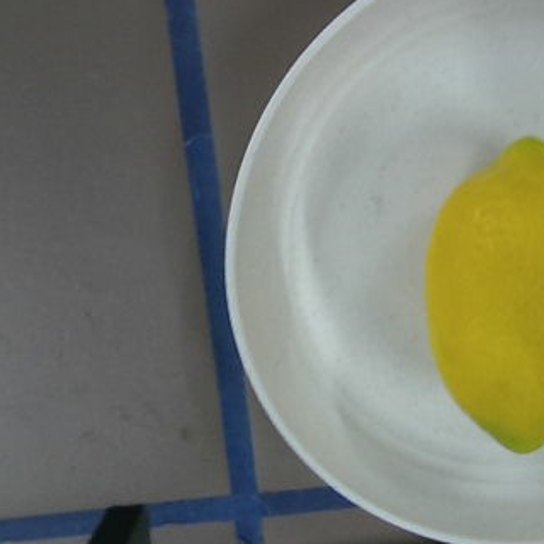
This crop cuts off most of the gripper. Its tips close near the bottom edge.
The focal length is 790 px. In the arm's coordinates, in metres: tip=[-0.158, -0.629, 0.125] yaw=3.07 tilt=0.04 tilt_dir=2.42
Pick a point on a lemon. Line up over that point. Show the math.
Lemon: at (532, 267)
Where the gripper would land: (351, 355)
Error right in the picture ~ 0.046 m
Error up in the picture ~ 0.040 m
Picture right, in the arm's axes = (cos(yaw), sin(yaw)) = (cos(3.07), sin(3.07)) = (-0.997, 0.072)
Picture up, in the arm's axes = (-sin(yaw), cos(yaw)) = (-0.072, -0.997)
Move = error right * picture right + error up * picture up = 0.046 * (-0.997, 0.072) + 0.040 * (-0.072, -0.997) = (-0.049, -0.037) m
New position = tip + move = (-0.158, -0.629) + (-0.049, -0.037) = (-0.207, -0.666) m
Distance to move = sqrt((-0.049)**2 + (-0.037)**2) = 0.061 m
Lined up to begin with (within 0.02 m)? 0.061 >= 0.02, so no
